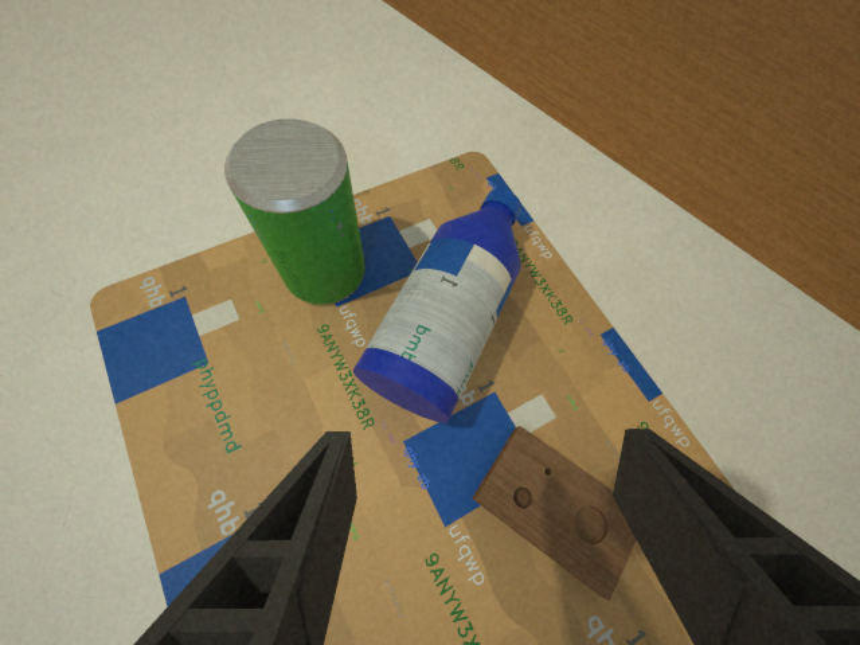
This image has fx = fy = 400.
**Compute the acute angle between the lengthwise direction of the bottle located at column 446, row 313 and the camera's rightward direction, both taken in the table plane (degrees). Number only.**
63

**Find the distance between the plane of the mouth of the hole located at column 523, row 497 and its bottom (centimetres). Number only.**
0.9

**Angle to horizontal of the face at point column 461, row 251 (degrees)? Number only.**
10

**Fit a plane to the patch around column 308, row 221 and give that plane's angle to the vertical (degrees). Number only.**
0

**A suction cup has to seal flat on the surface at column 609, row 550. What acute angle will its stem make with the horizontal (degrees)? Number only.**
90

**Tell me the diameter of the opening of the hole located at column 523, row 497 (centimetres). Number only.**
1.3

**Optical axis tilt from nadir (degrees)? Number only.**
23

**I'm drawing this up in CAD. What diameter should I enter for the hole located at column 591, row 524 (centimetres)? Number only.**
2.2

